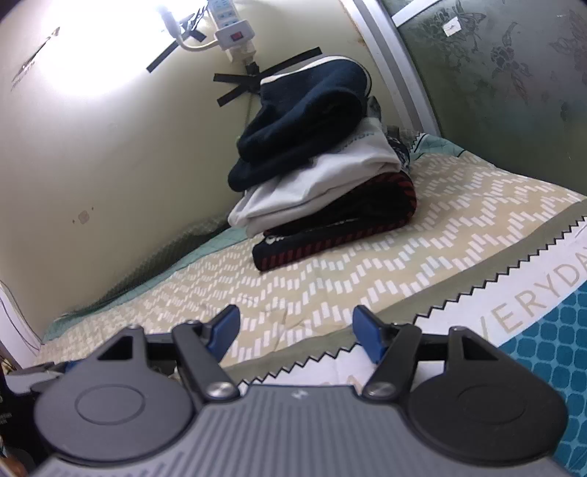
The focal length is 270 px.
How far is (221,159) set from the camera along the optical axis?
1.757 ft

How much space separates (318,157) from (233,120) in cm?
35.2

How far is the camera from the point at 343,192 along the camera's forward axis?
0.854ft

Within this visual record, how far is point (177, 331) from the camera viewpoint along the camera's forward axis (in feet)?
0.282

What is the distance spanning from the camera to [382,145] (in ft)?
0.820

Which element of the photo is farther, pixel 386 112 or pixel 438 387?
pixel 386 112

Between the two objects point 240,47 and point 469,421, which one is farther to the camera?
point 240,47

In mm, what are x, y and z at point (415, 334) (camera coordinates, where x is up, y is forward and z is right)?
(-30, 87, 40)

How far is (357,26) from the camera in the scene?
44.8 cm

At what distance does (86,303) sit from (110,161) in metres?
0.313

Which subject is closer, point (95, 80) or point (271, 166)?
point (271, 166)

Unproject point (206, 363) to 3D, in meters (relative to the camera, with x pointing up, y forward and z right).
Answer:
(-0.032, 0.068, -0.026)

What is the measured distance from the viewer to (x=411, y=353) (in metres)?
0.073

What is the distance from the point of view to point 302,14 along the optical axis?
437 mm

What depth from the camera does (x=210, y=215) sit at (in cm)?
54.4

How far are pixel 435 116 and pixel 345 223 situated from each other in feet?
1.094

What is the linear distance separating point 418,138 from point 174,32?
0.526 meters

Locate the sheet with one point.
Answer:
(421,235)
